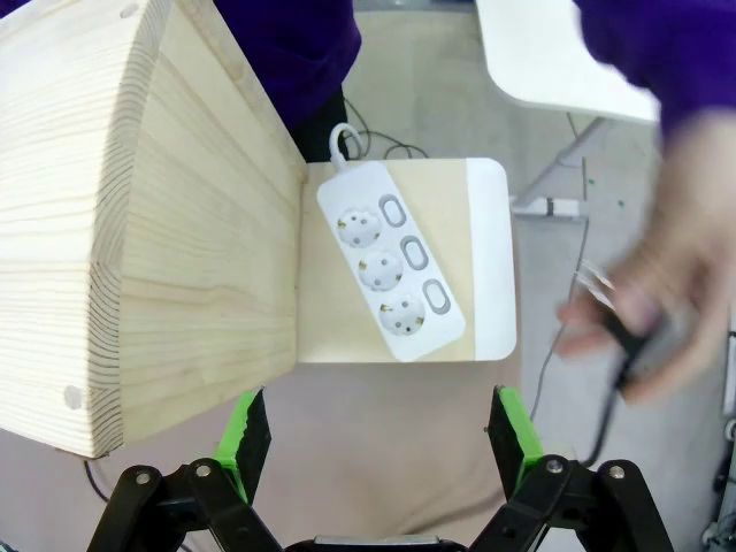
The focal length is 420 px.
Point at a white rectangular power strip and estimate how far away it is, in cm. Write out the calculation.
Location: (415, 309)
Opposite edges: (345, 170), (435, 349)
Span in the image = sqrt((435 - 345)^2 + (349 - 170)^2) = 200 px
Actual span ≈ 17.2 cm
Depth = focal length * actual span / span in the image = 420 * 17.2 / 200 = 36.1 cm
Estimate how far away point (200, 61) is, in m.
0.159
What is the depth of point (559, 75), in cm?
45.8
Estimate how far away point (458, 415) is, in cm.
42.4
